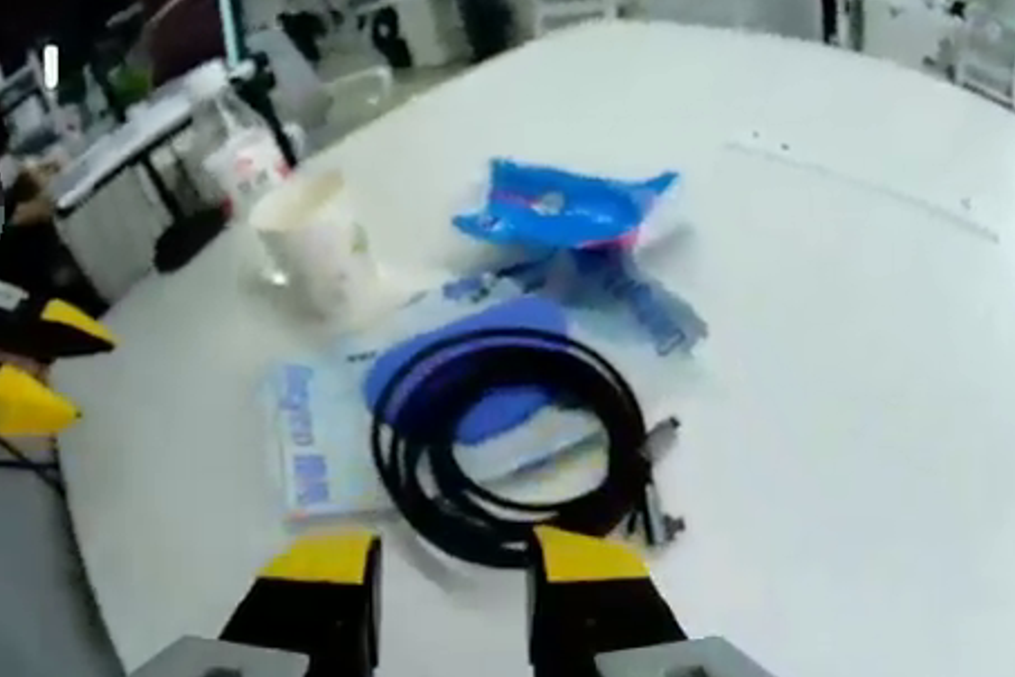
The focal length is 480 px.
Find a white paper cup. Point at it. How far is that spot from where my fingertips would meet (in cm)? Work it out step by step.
Where the fingertips would meet: pixel (478, 516), depth ~ 12.8 cm
White paper cup: pixel (305, 223), depth ~ 25.3 cm
Forward = object depth - fingertip depth = 25.3 - 12.8 = 12.5 cm
Right of the fingertips ~ -8.5 cm
Down from the fingertips ~ -11.0 cm
Distance = sqrt(forward**2 + right**2 + down**2) = sqrt(12.5**2 + (-8.5)**2 + (-11.0)**2) = 18.7 cm
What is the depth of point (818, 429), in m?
0.16
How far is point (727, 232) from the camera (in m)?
0.27
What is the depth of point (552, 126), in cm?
45.6
